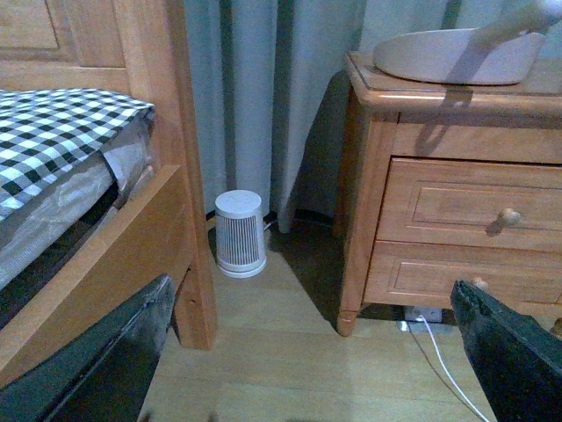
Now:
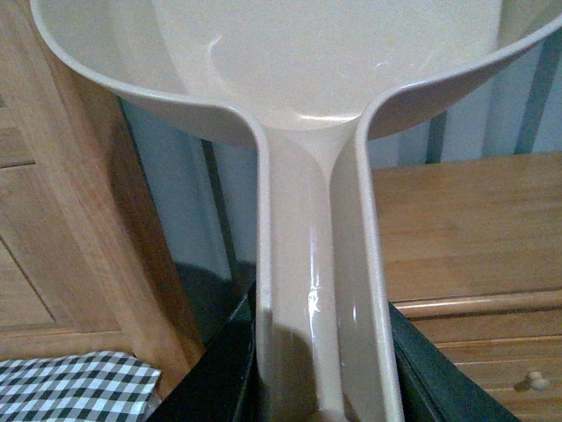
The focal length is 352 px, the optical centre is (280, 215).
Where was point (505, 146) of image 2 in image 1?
hidden
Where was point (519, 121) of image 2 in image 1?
hidden
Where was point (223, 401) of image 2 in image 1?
on the gripper
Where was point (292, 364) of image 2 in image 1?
moved
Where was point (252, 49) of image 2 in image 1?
out of view
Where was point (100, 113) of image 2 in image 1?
out of view
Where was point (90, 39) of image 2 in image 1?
out of view
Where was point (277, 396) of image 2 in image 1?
moved
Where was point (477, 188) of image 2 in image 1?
hidden
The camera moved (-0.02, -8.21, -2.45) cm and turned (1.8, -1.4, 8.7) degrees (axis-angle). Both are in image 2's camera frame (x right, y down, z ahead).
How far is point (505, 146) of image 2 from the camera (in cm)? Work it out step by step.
In image 1: hidden, so can't triangulate
Depth ≈ 74.5 cm
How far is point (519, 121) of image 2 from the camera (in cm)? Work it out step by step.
In image 1: hidden, so can't triangulate
Depth ≈ 71.7 cm
